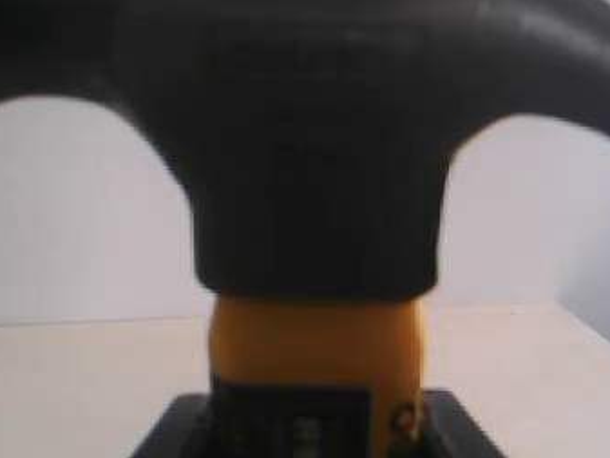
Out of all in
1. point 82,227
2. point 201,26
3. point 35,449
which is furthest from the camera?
point 82,227

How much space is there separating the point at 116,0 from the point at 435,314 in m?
0.796

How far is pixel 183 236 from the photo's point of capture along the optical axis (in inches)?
24.62

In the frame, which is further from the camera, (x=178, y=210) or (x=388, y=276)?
(x=178, y=210)

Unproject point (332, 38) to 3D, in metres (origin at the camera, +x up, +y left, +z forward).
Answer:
(0.016, -0.002, 0.077)

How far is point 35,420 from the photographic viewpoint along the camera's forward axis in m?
0.513

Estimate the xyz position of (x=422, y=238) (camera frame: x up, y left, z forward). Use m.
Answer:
(-0.001, -0.012, 0.088)

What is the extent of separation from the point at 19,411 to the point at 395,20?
19.10 inches

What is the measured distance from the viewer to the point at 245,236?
86 millimetres

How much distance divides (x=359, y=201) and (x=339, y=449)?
2.8 cm

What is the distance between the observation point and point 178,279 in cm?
64.5

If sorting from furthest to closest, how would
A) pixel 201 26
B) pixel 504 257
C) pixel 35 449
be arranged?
pixel 504 257 > pixel 35 449 > pixel 201 26

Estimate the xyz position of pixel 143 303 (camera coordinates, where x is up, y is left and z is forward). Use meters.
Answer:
(-0.053, 0.115, 0.638)

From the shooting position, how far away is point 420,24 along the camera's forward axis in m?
0.077

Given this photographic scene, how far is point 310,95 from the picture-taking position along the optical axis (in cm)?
7.9

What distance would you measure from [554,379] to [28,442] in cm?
50.7

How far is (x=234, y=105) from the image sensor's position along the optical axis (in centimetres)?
7.9

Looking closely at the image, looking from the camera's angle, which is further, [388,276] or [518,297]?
[518,297]

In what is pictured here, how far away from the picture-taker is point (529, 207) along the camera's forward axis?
860 mm

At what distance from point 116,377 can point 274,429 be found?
50.4 cm

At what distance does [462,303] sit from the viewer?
35.04 inches

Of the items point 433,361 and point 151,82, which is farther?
point 433,361

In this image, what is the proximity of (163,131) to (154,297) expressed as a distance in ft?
1.876
